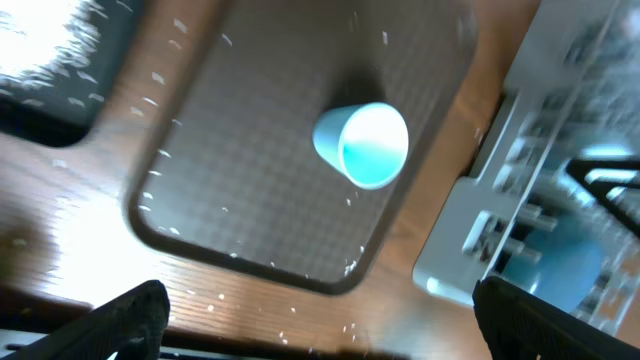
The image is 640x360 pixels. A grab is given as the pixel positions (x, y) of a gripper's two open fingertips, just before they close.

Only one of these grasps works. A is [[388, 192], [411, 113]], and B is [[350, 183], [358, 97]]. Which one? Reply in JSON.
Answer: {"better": "B", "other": "slips"}

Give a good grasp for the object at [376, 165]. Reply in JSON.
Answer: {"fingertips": [[342, 183], [362, 98]]}

